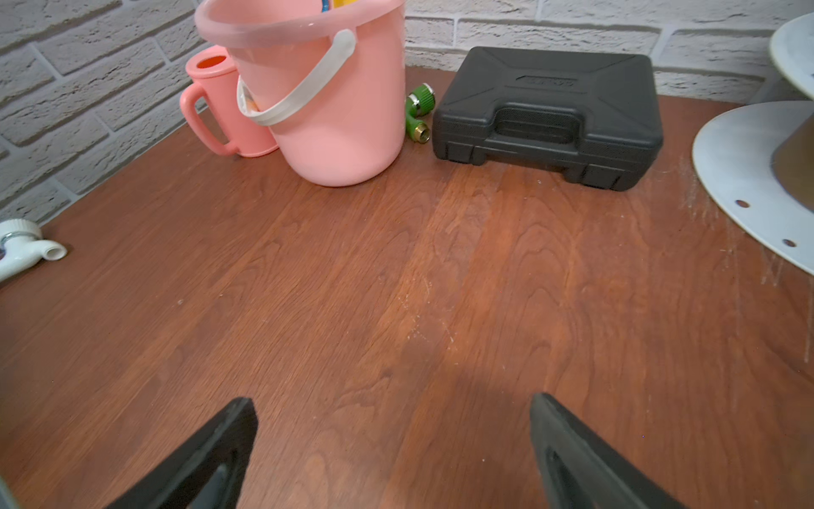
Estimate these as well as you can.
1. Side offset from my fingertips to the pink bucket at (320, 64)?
Left by 65 millimeters
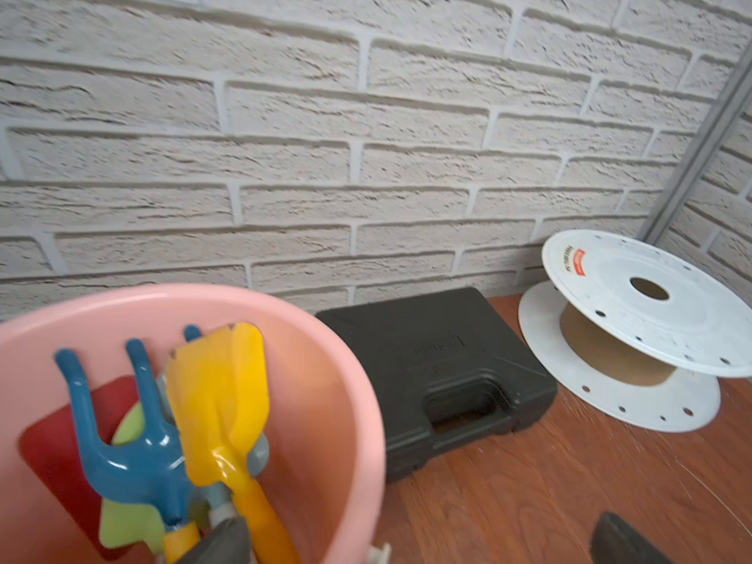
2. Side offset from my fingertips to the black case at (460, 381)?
Right by 39 millimeters
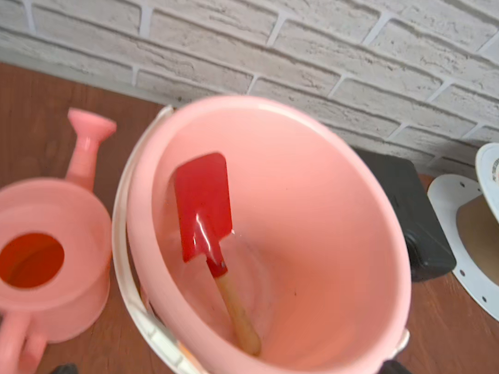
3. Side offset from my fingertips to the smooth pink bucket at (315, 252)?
Right by 89 millimeters
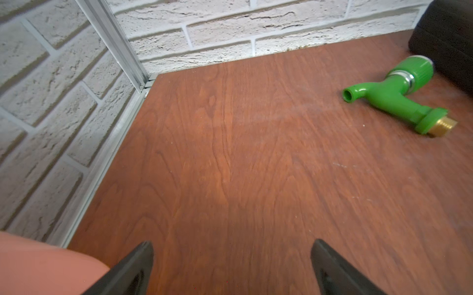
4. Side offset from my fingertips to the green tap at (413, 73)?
Right by 219 millimeters
